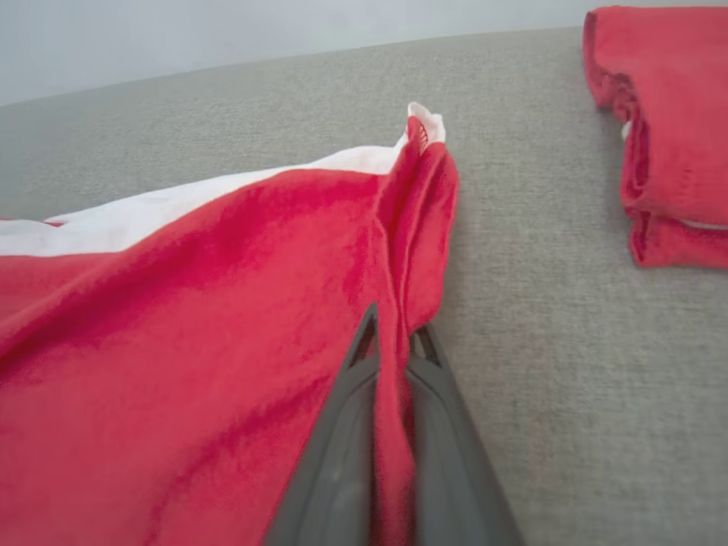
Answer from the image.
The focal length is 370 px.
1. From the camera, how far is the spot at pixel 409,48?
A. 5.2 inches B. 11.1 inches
B.
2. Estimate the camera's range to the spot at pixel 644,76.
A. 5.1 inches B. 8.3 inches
A.
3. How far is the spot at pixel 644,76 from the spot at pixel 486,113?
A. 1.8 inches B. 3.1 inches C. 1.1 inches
B.
